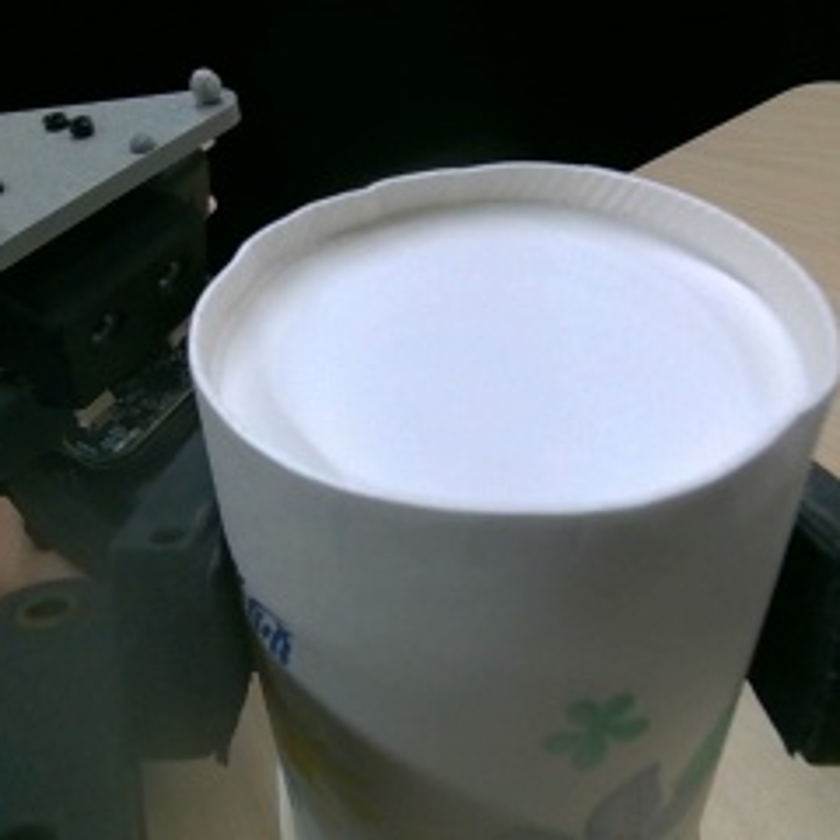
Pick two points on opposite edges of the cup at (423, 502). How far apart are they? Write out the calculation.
True span ≈ 4.8 cm
Edges: (222, 502), (799, 502)
Span in the image = 799 - 222 = 577 px
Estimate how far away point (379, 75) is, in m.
0.734
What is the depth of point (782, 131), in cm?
53.1
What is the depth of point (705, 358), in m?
0.067
